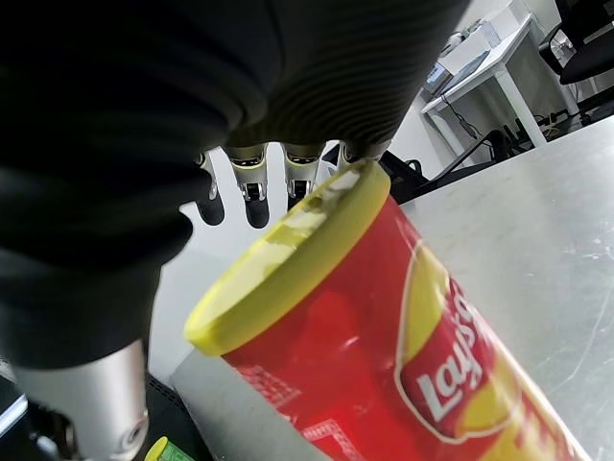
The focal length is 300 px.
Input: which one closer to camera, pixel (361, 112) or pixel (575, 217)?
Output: The nearer one is pixel (361, 112).
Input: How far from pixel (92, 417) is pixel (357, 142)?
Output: 9.3 centimeters
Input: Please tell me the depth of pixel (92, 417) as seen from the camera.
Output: The depth is 6.2 centimeters.
